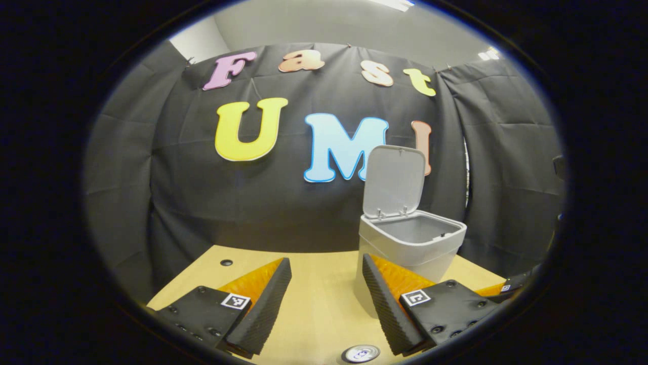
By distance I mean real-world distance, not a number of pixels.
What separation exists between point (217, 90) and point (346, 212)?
3.262 feet

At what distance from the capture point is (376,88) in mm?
687

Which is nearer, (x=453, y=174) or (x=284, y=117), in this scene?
(x=284, y=117)

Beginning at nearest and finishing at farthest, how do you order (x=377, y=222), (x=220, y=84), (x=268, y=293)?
(x=268, y=293) < (x=377, y=222) < (x=220, y=84)

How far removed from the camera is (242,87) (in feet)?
1.983

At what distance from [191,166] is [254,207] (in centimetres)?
41.4

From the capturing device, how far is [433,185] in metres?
0.771

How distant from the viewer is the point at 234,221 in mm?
658

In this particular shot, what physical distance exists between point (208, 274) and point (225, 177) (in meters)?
0.479

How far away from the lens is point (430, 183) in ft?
2.511

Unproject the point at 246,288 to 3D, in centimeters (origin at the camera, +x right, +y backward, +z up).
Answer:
(-5.0, -8.0, -7.7)

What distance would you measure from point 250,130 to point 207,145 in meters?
0.232

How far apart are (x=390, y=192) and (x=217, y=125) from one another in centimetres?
79.2

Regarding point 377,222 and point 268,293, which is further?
point 377,222

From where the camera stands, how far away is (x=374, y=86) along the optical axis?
2.247 feet

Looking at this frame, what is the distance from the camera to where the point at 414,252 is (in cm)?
21.2

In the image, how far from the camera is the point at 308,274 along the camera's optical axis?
1.740 feet

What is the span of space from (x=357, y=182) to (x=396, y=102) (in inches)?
22.08

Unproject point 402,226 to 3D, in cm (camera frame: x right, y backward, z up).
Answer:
(24.2, -42.8, -13.2)

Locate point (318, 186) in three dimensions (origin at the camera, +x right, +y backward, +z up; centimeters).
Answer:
(-1.2, -69.2, 0.7)

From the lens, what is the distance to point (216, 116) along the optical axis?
60.1cm

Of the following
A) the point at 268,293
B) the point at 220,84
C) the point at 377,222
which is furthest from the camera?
the point at 220,84

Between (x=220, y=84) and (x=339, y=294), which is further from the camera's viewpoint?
(x=220, y=84)
